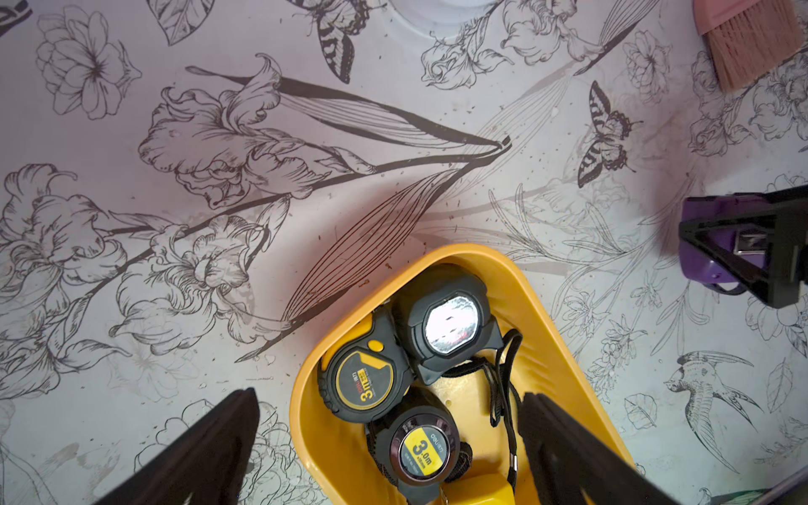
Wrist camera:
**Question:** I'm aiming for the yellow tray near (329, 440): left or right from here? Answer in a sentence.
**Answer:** Relative to the gripper, the yellow tray near (329, 440) is on the left.

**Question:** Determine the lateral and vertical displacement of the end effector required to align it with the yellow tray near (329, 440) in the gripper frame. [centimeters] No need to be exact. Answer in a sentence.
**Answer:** The alignment correction needed for the yellow tray near (329, 440) in gripper coordinates is 4 centimeters to the left and 10 centimeters down.

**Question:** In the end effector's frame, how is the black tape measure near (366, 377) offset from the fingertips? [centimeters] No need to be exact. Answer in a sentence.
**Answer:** The hand-frame displacement from the fingertips to the black tape measure near (366, 377) is 2 centimeters to the left, 7 centimeters down and 7 centimeters forward.

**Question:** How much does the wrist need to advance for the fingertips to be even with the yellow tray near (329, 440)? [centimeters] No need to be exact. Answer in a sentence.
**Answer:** The forward offset of the yellow tray near (329, 440) from the gripper's fingertips along the gripper's axis is 5 centimeters.

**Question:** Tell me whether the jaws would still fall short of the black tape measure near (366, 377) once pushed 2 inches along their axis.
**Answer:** yes

